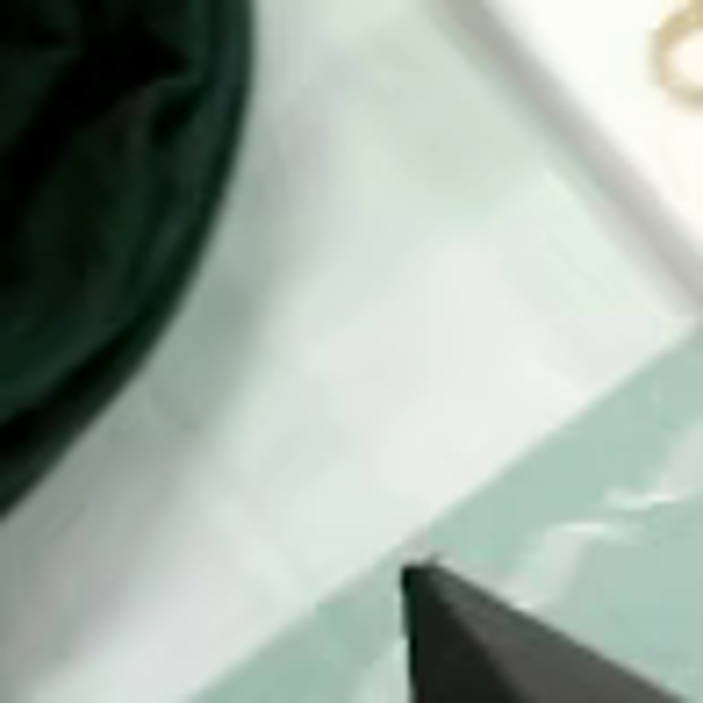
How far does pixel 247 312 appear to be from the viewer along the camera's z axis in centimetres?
32.6

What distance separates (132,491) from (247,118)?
7.9cm

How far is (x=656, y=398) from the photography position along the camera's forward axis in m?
0.330

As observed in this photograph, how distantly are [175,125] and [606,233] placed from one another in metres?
0.088

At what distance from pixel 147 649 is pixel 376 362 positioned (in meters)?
0.073

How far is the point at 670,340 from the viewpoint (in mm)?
331

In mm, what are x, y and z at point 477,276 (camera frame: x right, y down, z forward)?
(24, -15, 325)

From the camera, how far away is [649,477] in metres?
0.331

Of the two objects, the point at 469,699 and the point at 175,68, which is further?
the point at 175,68

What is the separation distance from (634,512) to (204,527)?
8.3 cm

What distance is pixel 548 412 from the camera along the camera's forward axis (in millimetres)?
325

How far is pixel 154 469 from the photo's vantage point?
0.326 m

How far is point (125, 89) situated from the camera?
12.98 inches

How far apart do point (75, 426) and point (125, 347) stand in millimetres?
19

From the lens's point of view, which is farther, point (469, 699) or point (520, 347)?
point (520, 347)

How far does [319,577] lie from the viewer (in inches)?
12.86

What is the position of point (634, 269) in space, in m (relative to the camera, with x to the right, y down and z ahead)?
(0.054, -0.016, 0.330)

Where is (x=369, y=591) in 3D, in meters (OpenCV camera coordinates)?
(0.003, 0.048, 0.335)

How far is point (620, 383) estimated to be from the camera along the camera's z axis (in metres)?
0.329

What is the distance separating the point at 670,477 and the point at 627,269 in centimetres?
4.1
